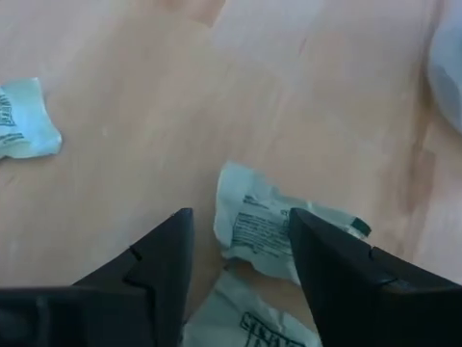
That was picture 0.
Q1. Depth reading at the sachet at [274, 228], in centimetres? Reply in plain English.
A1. From the viewpoint of this photo, the sachet at [274, 228] is 10.9 centimetres away.

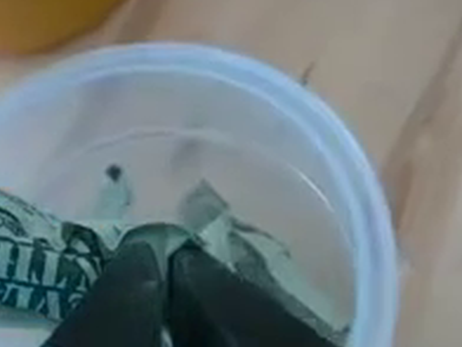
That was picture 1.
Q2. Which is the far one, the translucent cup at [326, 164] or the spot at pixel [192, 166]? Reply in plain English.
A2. Of the translucent cup at [326, 164] and the spot at pixel [192, 166], the one farther from the camera is the spot at pixel [192, 166].

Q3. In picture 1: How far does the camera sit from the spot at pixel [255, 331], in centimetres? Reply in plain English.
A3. The distance from the camera to the spot at pixel [255, 331] is 8.0 centimetres.

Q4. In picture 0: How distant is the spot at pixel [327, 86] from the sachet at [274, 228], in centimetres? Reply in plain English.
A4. Straight-line distance, the sachet at [274, 228] to the spot at pixel [327, 86]: 6.9 centimetres.

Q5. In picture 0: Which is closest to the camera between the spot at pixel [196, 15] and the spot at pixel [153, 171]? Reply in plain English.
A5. Of the two, the spot at pixel [196, 15] and the spot at pixel [153, 171], the one nearest the camera is the spot at pixel [153, 171].

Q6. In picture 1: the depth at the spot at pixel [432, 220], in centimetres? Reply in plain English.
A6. The camera depth at the spot at pixel [432, 220] is 22.8 centimetres.

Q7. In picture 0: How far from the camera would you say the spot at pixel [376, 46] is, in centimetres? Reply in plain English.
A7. The photo places the spot at pixel [376, 46] at a depth of 14.9 centimetres.

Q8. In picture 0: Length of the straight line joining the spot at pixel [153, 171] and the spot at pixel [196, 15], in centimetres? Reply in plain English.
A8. A straight line from the spot at pixel [153, 171] to the spot at pixel [196, 15] would be 7.5 centimetres long.

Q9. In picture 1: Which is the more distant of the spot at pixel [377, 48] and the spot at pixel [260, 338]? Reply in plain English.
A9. Of the pair the spot at pixel [377, 48] and the spot at pixel [260, 338], the one farther out is the spot at pixel [377, 48].

